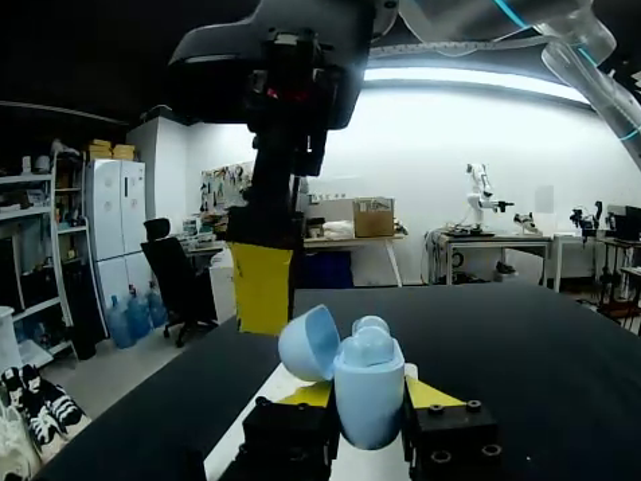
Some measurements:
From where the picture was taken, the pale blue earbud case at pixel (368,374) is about 0.076 meters away.
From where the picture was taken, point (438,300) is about 0.518 meters away.
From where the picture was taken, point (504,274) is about 2.465 meters away.
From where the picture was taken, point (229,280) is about 2.207 meters away.
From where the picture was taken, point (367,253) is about 3.050 meters away.
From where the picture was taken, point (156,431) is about 0.194 meters away.
